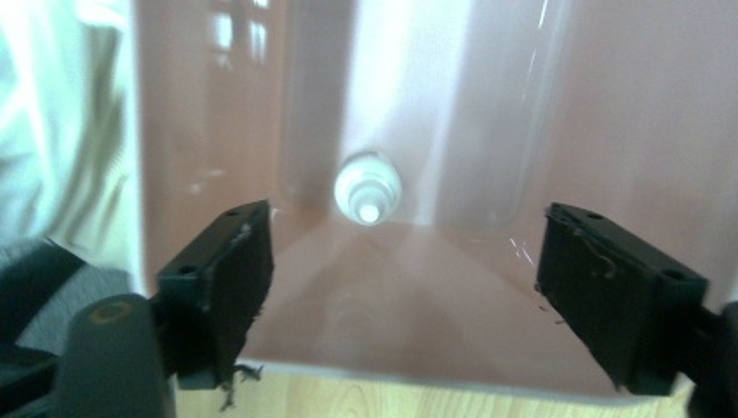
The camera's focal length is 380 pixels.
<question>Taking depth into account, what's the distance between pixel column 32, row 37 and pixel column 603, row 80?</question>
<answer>301 mm.</answer>
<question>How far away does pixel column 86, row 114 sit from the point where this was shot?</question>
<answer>221 mm.</answer>
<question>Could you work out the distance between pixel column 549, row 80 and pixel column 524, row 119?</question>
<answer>23 mm.</answer>
